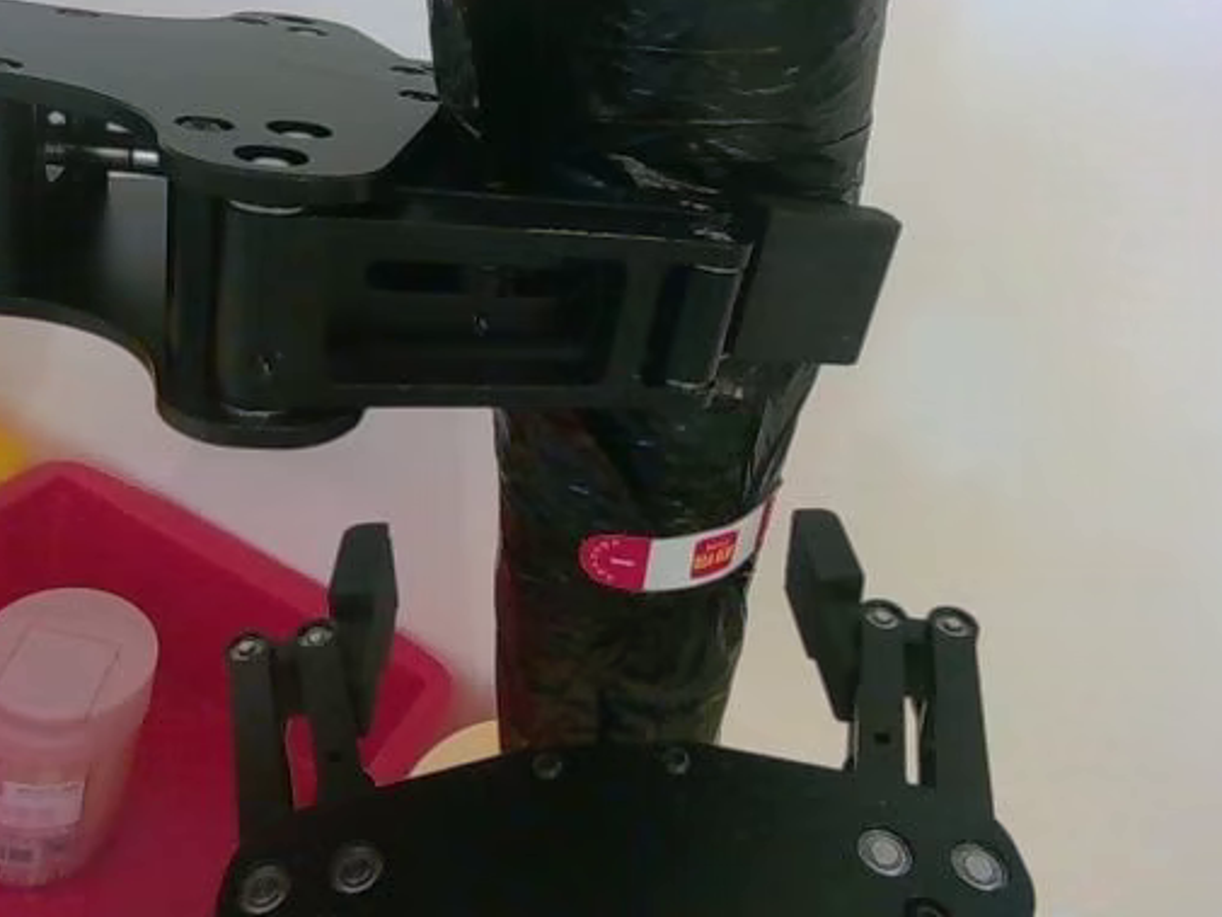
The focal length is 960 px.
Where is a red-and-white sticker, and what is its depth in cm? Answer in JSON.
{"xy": [615, 560], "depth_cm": 12.9}
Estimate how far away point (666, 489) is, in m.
0.121
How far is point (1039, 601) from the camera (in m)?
0.275
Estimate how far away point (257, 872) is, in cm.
8.6
